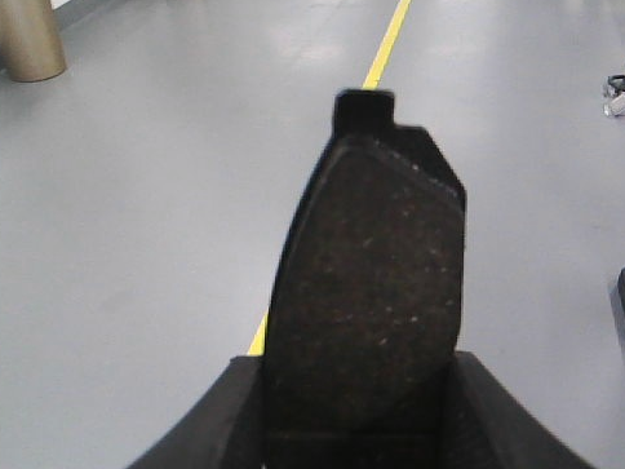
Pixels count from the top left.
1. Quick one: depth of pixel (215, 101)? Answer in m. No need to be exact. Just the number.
2.62
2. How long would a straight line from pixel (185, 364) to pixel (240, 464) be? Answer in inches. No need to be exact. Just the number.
56
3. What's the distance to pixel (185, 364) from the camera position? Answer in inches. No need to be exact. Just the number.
58
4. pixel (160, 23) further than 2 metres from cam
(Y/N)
Y
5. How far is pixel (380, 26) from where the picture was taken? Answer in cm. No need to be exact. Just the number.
320
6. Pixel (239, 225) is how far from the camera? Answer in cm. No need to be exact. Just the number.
191
